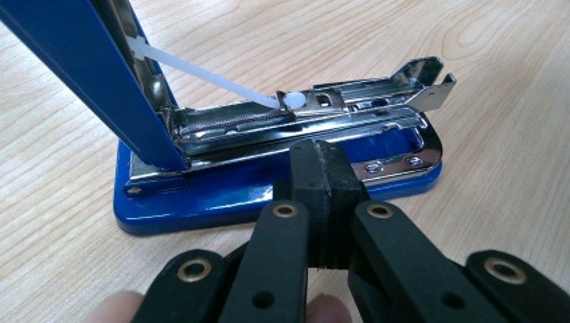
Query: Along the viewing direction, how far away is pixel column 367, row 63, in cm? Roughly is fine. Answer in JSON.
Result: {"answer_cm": 17}
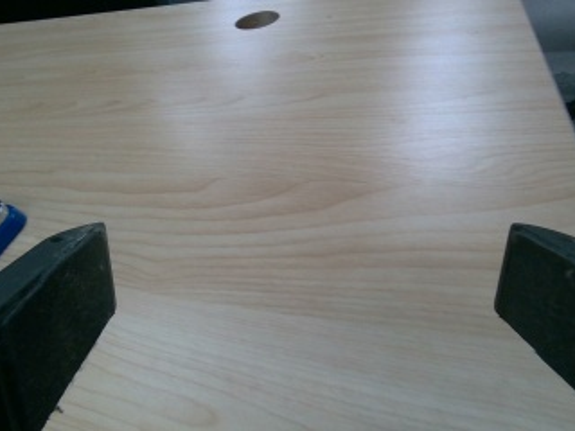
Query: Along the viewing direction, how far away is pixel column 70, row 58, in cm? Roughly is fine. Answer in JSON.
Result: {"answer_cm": 44}
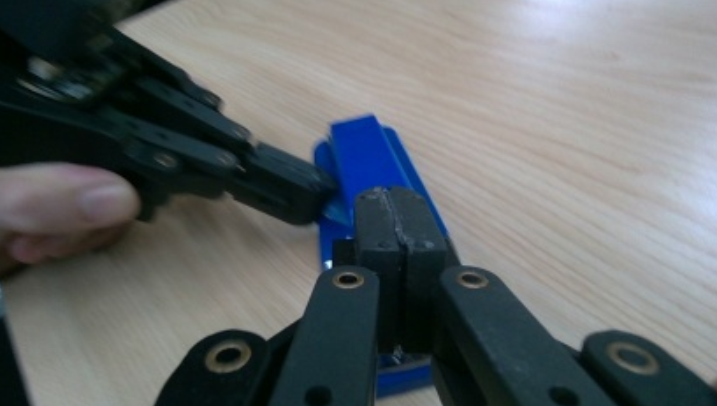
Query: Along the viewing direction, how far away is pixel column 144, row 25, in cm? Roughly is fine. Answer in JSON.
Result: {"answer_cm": 39}
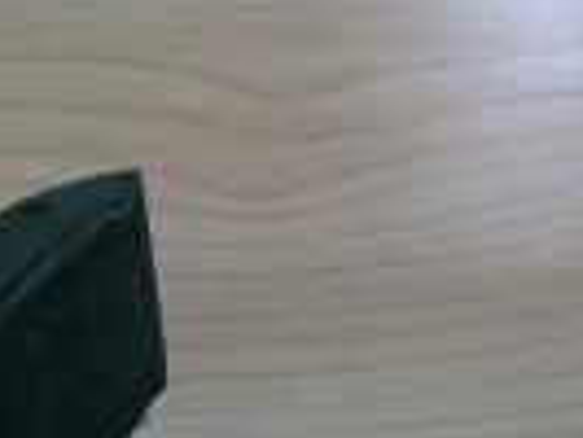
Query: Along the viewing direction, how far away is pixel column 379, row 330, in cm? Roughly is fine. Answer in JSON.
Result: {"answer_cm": 15}
